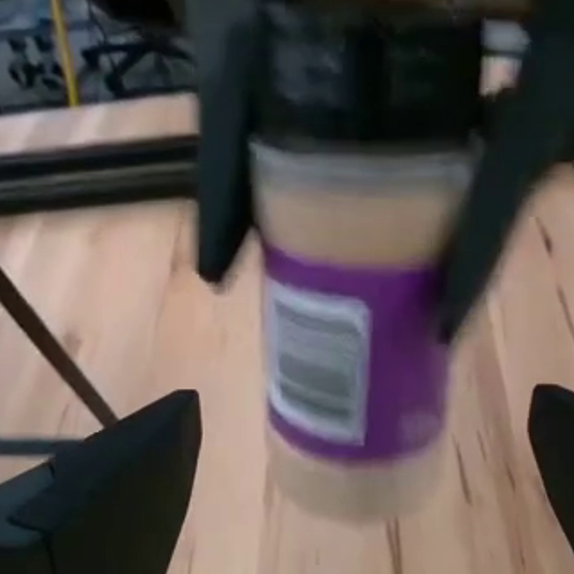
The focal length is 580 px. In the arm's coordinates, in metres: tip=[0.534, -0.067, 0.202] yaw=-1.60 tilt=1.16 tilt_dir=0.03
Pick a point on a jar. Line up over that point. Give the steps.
Jar: pixel (341, 348)
Spot straight below the gripper: (384, 514)
Error right in the image ≈ -0.004 m
Error up in the image ≈ 0.016 m
Image right, in the arm's axes = (cos(yaw), sin(yaw)) = (cos(-1.60), sin(-1.60)) = (-0.029, -1.000)
Image up, in the arm's axes = (-sin(yaw), cos(yaw)) = (1.000, -0.029)
Move = error right × image right + error up × image up = -0.004 × (-0.029, -1.000) + 0.016 × (1.000, -0.029) = (0.016, 0.004) m
Goal = tip + move = (0.534, -0.067) + (0.016, 0.004) = (0.550, -0.063) m
Distance to move = √(0.016² + 0.004²) = 0.016 m
Lined up already (within 0.02 m)? 0.016 < 0.02, so yes
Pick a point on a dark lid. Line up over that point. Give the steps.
Dark lid: pixel (359, 86)
Spot straight below the gripper: (384, 514)
Error right in the image ≈ 0.004 m
Error up in the image ≈ 0.032 m
Image right, in the arm's axes = (cos(yaw), sin(yaw)) = (cos(-1.60), sin(-1.60)) = (-0.029, -1.000)
Image up, in the arm's axes = (-sin(yaw), cos(yaw)) = (1.000, -0.029)
Move = error right × image right + error up × image up = 0.004 × (-0.029, -1.000) + 0.032 × (1.000, -0.029) = (0.032, -0.005) m
Goal = tip + move = (0.534, -0.067) + (0.032, -0.005) = (0.566, -0.072) m
Distance to move = √(0.032² + (-0.005)²) = 0.032 m
Lined up already (within 0.02 m)? 0.032 ≥ 0.02, so no
